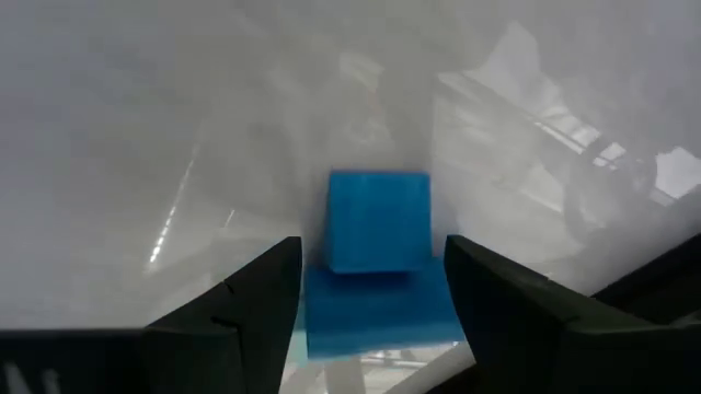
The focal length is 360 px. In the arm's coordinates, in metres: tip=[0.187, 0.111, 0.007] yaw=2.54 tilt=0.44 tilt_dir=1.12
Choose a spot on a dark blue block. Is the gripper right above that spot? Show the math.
Dark blue block: at (378, 220)
Going straight down, the gripper lands at: (381, 256)
Error right in the picture ≈ 0.000 m
Error up in the picture ≈ 0.007 m
Picture right, in the arm's axes = (cos(yaw), sin(yaw)) = (cos(2.54), sin(2.54)) = (-0.824, 0.566)
Picture up, in the arm's axes = (-sin(yaw), cos(yaw)) = (-0.566, -0.824)
Move = error right × picture right + error up × picture up = 0.000 × (-0.824, 0.566) + 0.007 × (-0.566, -0.824) = (-0.004, -0.006) m
Target = tip + move = (0.187, 0.111) + (-0.004, -0.006) = (0.183, 0.105) m
Length of the move = √((-0.004)² + (-0.006)²) = 0.007 m
Lined up (within 0.02 m)? 0.007 < 0.02, so yes
